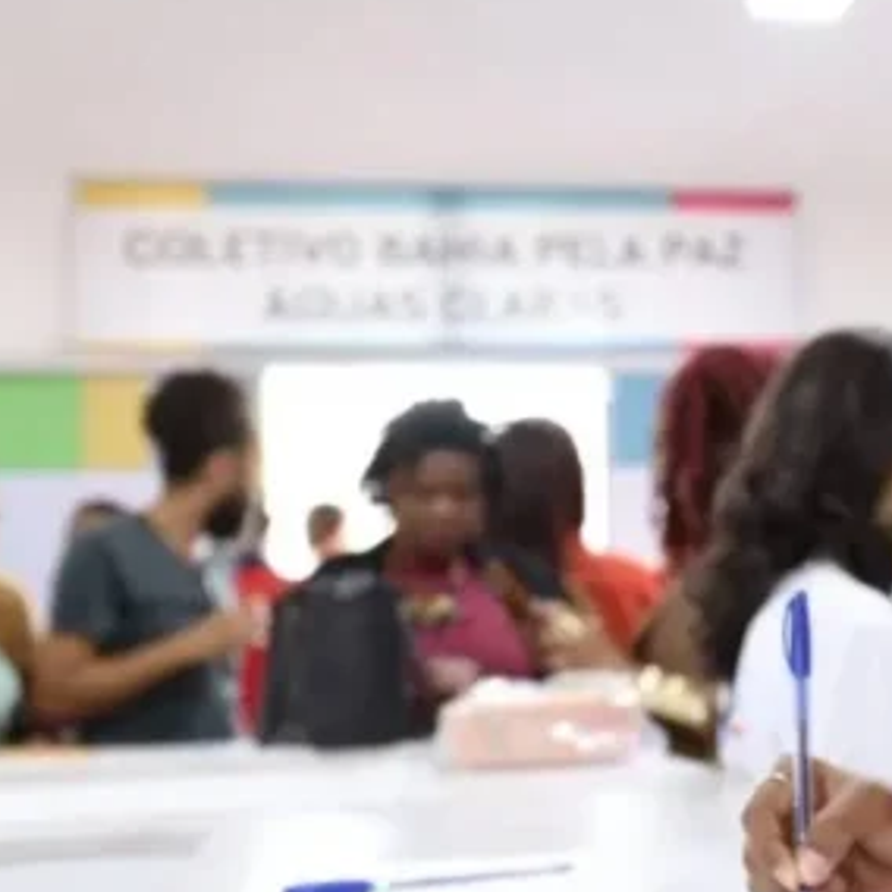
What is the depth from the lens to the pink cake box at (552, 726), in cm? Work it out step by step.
Edges: (435, 734), (646, 718)
True size parallel to the image plane ≈ 22.9 cm
Size in the image = sqrt((646 - 435)^2 + (734 - 718)^2) = 212 px
Focal length ≈ 2050 px
Distance from the camera = focal length * true size / size in the image = 2050 * 22.9 / 212 = 221.4 cm
